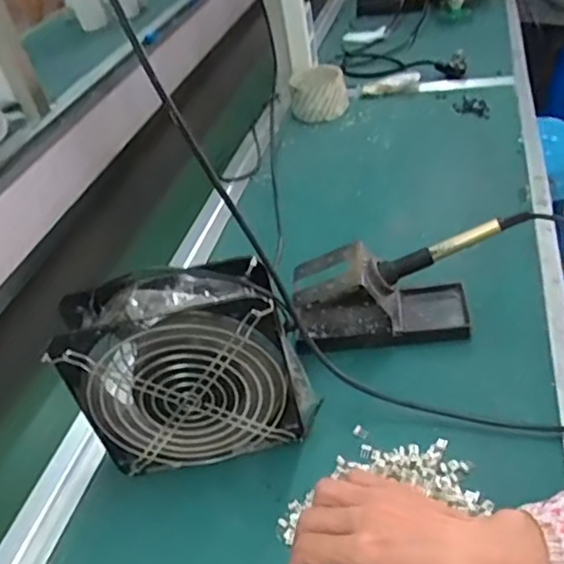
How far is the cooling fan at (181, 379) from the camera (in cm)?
45.6
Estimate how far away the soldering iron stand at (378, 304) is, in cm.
56.0
